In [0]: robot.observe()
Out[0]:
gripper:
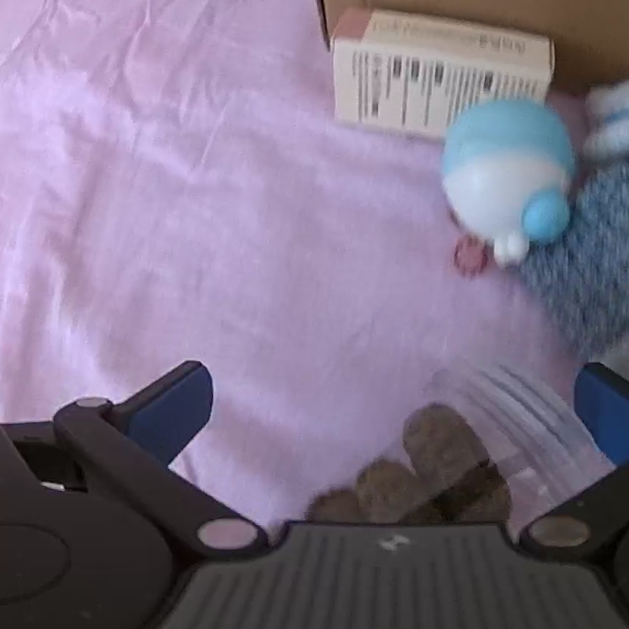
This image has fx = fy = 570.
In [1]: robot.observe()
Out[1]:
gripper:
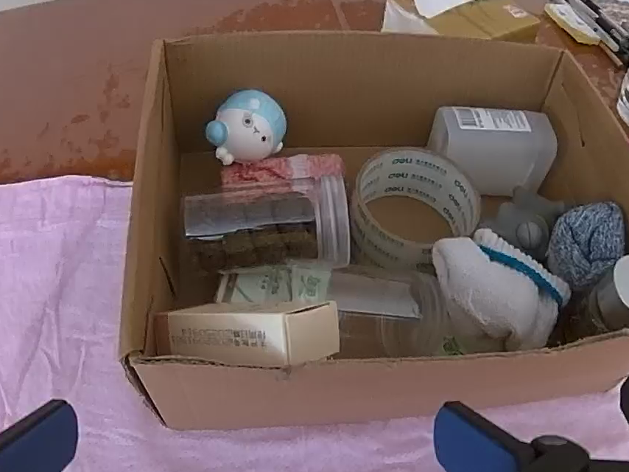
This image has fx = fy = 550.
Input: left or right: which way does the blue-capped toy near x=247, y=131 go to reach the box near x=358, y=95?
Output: Right
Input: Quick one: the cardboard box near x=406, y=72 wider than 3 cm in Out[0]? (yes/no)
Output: Yes
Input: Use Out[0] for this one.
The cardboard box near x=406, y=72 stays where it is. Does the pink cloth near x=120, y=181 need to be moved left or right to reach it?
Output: Right
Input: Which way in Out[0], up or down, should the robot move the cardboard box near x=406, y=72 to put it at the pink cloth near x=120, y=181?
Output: Down
